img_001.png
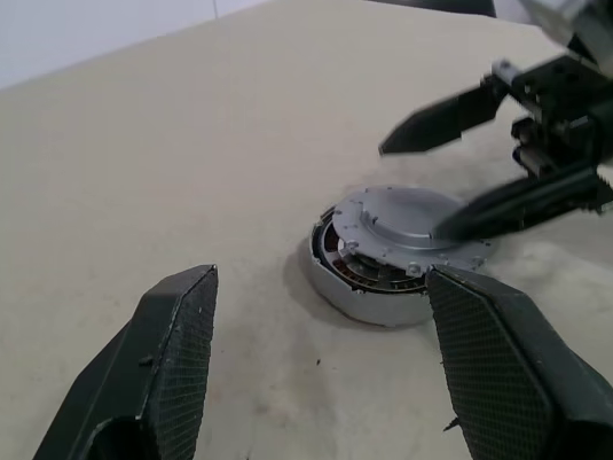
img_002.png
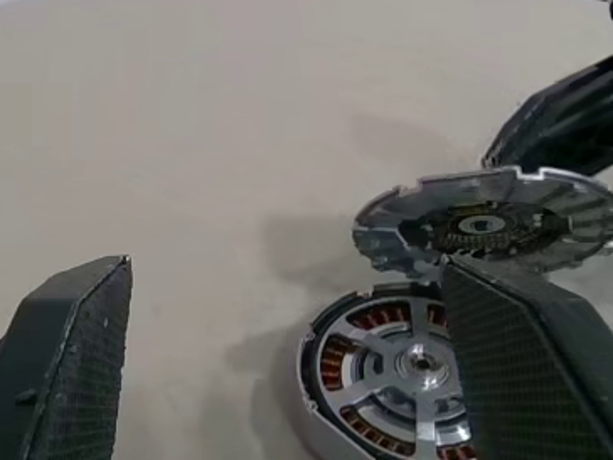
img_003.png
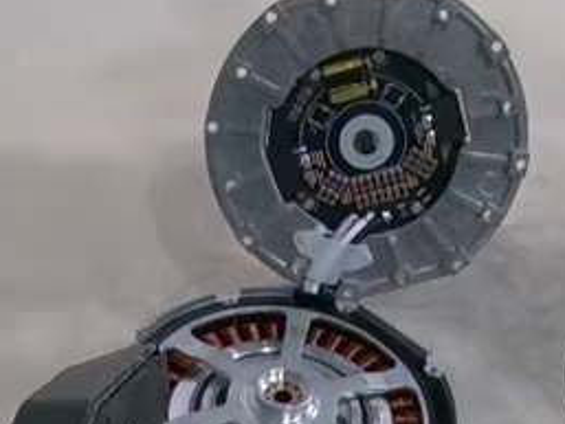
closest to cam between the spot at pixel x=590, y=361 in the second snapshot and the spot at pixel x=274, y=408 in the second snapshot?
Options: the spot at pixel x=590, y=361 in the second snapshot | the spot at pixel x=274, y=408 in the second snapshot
the spot at pixel x=590, y=361 in the second snapshot
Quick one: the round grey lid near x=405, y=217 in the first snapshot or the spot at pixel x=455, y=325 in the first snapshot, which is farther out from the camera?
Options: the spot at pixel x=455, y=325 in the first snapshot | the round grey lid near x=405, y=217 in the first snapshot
the round grey lid near x=405, y=217 in the first snapshot
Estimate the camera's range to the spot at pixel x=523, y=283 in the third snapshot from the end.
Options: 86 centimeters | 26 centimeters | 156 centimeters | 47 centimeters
26 centimeters
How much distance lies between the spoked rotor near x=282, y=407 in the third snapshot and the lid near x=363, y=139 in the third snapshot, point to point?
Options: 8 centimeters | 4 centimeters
8 centimeters
